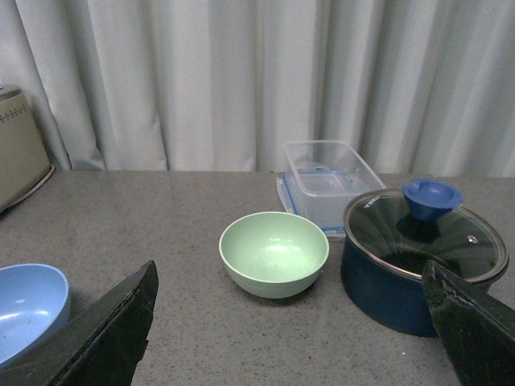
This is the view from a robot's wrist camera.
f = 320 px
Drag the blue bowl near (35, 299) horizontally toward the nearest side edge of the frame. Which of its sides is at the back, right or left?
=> right
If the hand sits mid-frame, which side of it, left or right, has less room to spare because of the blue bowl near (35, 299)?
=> left
